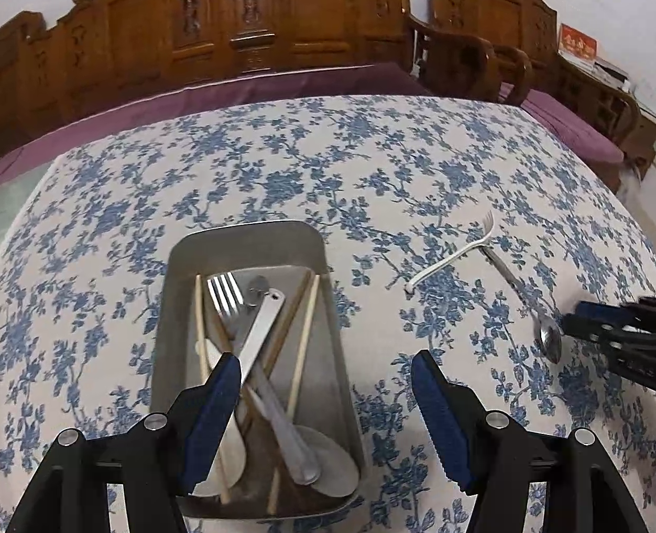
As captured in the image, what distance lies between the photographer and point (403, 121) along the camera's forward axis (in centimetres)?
49.5

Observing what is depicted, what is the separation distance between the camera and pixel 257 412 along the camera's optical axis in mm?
204

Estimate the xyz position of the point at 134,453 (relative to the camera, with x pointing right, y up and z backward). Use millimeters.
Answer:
(-49, -47, -60)

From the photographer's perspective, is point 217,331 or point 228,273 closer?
point 217,331

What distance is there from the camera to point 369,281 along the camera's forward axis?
28.5cm

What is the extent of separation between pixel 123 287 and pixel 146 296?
3.5 centimetres

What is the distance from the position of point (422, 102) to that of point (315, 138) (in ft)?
0.88

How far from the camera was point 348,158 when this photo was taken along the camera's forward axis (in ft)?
1.35

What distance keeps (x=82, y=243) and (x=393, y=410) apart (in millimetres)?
391

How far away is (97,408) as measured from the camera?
0.647ft

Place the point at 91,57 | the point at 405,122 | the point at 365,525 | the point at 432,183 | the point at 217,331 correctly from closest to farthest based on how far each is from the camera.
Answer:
the point at 365,525 < the point at 217,331 < the point at 432,183 < the point at 405,122 < the point at 91,57

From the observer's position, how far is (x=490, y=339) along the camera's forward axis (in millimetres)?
247

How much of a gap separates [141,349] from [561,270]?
1.421 feet

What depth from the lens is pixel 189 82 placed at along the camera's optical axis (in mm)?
973

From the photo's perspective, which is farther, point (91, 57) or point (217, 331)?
point (91, 57)

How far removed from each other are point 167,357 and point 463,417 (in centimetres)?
19.3

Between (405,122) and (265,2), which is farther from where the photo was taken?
(265,2)

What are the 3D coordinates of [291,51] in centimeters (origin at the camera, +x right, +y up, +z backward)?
(-13.3, 78.5, -97.9)

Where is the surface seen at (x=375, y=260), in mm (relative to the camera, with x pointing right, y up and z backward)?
(44, 6, -301)

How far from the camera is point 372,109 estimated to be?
523mm

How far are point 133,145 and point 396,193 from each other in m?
0.45

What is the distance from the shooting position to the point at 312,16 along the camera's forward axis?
0.91m

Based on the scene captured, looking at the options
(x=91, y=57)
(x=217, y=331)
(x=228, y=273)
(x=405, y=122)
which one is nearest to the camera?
(x=217, y=331)
